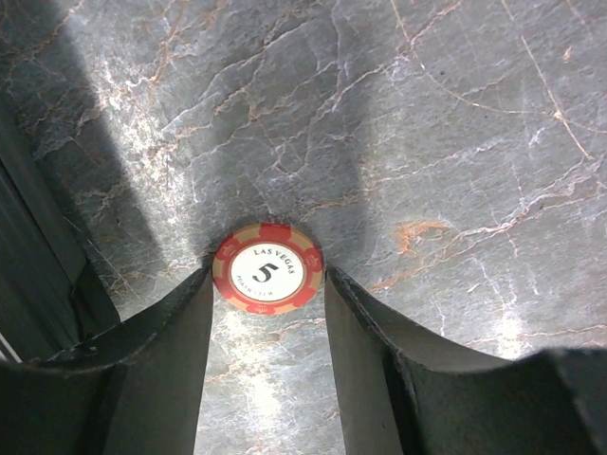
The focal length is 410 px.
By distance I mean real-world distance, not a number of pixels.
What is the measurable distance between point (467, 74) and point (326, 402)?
150mm

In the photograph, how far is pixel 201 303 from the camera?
0.12 m

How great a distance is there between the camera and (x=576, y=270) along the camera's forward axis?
0.16 metres

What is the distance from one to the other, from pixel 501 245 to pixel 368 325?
0.08m

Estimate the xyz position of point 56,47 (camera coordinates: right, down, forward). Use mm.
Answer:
(-67, -49, 106)

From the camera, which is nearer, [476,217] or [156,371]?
[156,371]

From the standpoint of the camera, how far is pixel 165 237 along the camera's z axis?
14.0 cm

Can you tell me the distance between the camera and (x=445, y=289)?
16.0 centimetres

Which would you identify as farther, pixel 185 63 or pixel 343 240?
pixel 343 240

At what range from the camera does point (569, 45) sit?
11.6 cm

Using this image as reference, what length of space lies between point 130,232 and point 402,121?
0.10 metres

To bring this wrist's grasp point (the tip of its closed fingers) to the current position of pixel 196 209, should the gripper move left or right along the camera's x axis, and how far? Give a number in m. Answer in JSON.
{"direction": "left", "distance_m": 0.023}

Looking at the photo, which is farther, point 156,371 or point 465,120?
point 465,120

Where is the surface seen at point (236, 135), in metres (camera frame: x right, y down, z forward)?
(-0.020, -0.028, 0.123)

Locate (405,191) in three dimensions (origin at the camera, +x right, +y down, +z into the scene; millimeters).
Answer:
(33, -12, 136)

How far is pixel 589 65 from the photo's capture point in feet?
0.39

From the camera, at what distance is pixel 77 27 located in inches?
4.08

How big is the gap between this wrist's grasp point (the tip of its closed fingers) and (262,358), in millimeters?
47

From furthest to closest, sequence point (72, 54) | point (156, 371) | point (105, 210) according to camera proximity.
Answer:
point (105, 210)
point (72, 54)
point (156, 371)

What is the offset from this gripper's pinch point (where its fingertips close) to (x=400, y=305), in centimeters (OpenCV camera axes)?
(5.1, 1.3, 1.4)

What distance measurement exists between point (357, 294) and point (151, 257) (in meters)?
0.08

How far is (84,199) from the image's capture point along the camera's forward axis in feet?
0.43

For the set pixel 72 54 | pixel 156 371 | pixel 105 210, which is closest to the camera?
pixel 156 371

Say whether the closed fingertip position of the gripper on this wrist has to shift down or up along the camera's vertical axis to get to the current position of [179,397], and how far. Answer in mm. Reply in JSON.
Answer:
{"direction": "down", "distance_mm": 23}

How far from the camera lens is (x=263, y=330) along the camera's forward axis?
16.6 cm

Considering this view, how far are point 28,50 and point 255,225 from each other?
8.2 centimetres

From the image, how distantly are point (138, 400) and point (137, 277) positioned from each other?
9.1 centimetres
